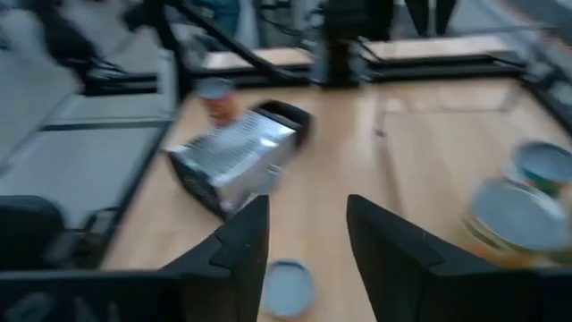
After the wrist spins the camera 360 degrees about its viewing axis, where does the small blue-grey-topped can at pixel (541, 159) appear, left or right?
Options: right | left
right
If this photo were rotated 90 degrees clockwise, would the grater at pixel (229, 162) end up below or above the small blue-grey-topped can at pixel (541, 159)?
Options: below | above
above
